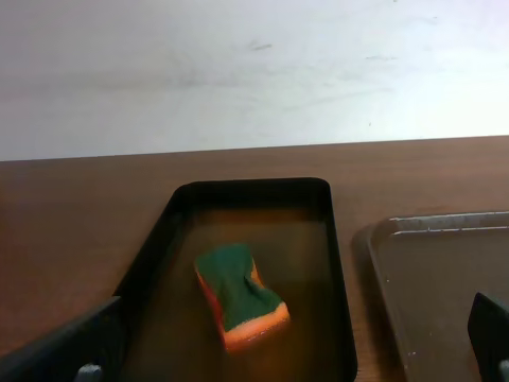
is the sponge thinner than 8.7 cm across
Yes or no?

yes

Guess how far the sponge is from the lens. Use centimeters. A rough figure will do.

27 cm

